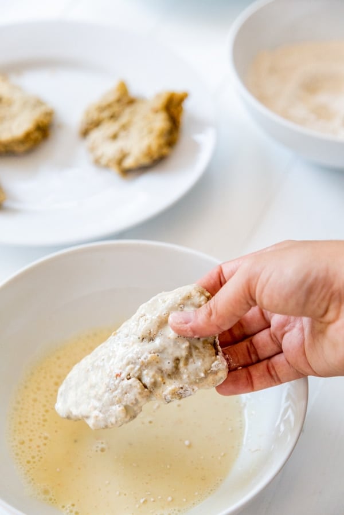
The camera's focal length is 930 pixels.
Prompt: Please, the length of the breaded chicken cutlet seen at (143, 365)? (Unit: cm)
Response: 12.0

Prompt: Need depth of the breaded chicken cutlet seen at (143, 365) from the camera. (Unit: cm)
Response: 57.7

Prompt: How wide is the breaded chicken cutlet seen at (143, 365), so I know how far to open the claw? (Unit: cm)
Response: 5.4

